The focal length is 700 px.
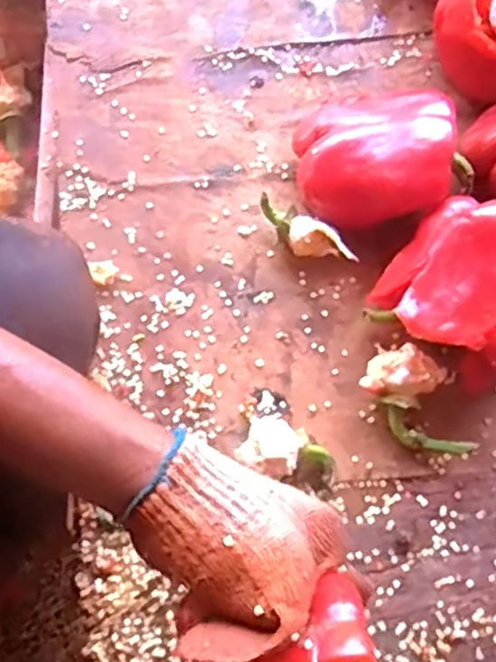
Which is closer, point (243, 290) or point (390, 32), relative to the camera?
point (243, 290)

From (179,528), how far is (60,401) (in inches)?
3.06

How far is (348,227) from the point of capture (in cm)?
51.2

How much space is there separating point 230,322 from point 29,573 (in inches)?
17.51

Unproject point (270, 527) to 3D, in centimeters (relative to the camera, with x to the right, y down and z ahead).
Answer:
(1.0, 8.6, 31.2)

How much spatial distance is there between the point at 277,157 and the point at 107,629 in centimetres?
35.6

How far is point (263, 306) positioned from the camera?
1.677ft

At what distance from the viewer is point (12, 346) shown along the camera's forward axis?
322 millimetres

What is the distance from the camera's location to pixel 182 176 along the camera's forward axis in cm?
53.5

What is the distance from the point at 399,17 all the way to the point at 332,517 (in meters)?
0.444

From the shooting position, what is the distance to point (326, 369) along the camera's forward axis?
0.502 meters

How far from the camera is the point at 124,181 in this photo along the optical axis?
529 millimetres

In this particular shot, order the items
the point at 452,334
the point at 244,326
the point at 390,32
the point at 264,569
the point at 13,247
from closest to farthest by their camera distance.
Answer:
1. the point at 264,569
2. the point at 13,247
3. the point at 452,334
4. the point at 244,326
5. the point at 390,32

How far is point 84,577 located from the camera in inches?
17.84

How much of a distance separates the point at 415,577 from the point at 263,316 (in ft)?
0.654

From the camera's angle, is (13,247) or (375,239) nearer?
(13,247)

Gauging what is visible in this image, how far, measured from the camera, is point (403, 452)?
494mm

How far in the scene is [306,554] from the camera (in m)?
0.315

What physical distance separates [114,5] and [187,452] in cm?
42.0

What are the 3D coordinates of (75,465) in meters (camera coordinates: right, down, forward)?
(-0.079, 0.061, 0.317)

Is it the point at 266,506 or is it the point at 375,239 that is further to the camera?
the point at 375,239

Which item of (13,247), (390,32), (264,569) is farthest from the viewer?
(390,32)

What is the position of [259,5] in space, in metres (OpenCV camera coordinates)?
(0.009, -0.270, 0.584)
